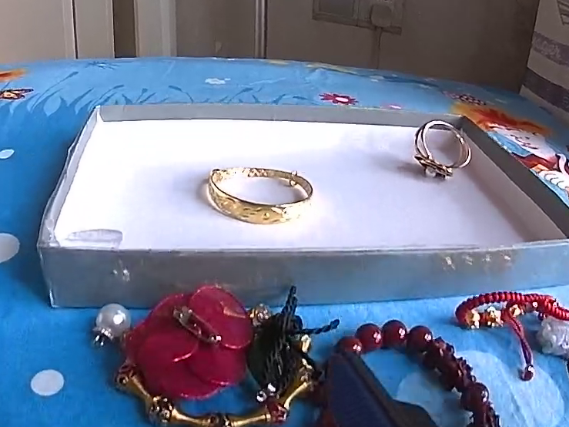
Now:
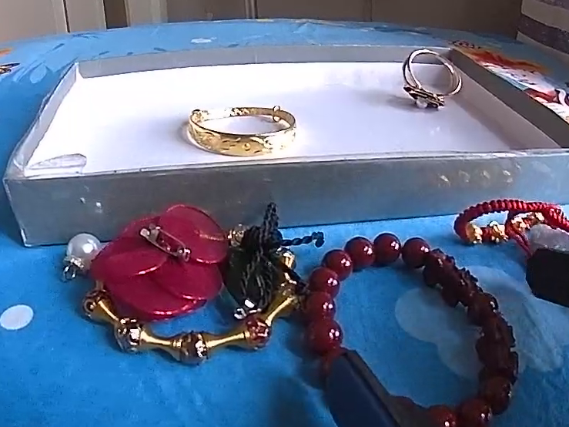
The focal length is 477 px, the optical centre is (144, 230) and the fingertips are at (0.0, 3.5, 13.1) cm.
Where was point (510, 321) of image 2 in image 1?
[497, 409]
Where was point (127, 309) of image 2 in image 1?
[159, 388]
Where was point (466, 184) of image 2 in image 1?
[469, 267]
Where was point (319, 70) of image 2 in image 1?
[334, 131]
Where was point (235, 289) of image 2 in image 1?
[258, 373]
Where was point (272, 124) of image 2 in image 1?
[289, 189]
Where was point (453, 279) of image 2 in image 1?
[451, 368]
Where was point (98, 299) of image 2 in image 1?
[130, 374]
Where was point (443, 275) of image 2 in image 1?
[442, 363]
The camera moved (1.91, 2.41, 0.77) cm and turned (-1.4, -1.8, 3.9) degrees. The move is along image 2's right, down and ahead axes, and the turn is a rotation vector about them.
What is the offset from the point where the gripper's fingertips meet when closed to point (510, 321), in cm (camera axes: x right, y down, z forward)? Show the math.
Match in image 1: (497, 409)
Lens distortion: too large to triangulate
Depth by eye: about 13.0 cm
Right of the camera: about 13.0 cm
Down from the camera: about 3.2 cm
Offset = (right, down, depth) - fingertips = (13.0, 3.2, 13.0) - (0.0, 3.5, 13.1) = (13.0, -0.3, -0.1) cm
If I closed now, would that point be between the fingertips? no
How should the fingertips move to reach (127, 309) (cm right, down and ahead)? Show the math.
Match in image 1: (159, 388)
Lens distortion: too large to triangulate
Depth by eye: about 14.5 cm
Right of the camera = (x - centre x) * depth / focal length = (127 - 144) * 14.5 / 477 = -0.5 cm
Down from the camera = (y - centre y) * depth / focal length = (309 - 230) * 14.5 / 477 = 2.4 cm
Offset = (right, down, depth) - fingertips = (-0.5, 2.4, 14.5) - (0.0, 3.5, 13.1) = (-0.5, -1.1, 1.4) cm
If I closed now, would that point be between the fingertips? no
